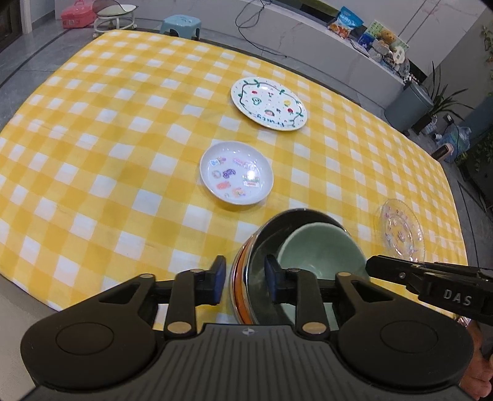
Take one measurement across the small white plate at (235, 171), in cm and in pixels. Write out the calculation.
Actual size ≈ 9.7 cm
Opposite edges: (202, 156), (270, 190)
Size in pixels = sqrt((270 - 202)^2 + (190 - 156)^2) = 76 px
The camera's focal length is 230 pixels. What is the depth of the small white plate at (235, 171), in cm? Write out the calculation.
Depth = focal length * actual size / size in pixels = 230 * 9.7 / 76 = 29.4 cm
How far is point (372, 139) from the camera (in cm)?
46.9
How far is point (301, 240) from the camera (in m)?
0.177
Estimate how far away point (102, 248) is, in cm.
20.9
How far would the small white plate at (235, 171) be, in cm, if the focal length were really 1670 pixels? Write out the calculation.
Depth = focal length * actual size / size in pixels = 1670 * 9.7 / 76 = 213.1 cm
